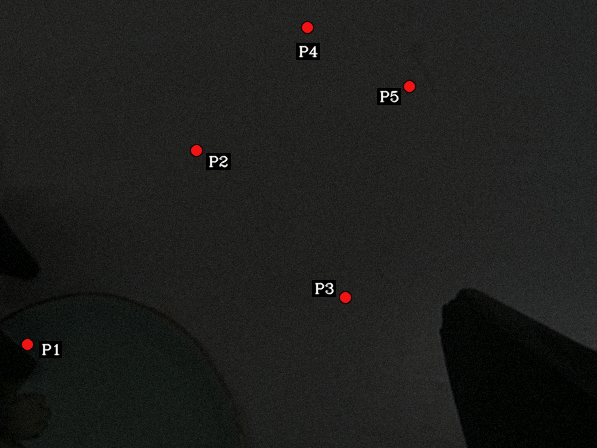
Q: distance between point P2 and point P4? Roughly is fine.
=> The straight-line distance between point P2 and point P4 is 10 centimeters.
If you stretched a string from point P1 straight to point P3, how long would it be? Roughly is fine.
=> From point P1 to point P3 it is 19 centimeters.
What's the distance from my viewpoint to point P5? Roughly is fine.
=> Point P5 sits 42 centimeters from the camera.
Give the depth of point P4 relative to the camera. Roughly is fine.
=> The distance from the camera to point P4 is 45 centimeters.
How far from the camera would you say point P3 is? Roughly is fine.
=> The distance between the lens and point P3 is 40 centimeters.
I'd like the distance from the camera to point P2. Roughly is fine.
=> The camera sees point P2 at a depth of 44 centimeters.
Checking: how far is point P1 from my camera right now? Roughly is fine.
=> The depth at point P1 is 42 centimeters.
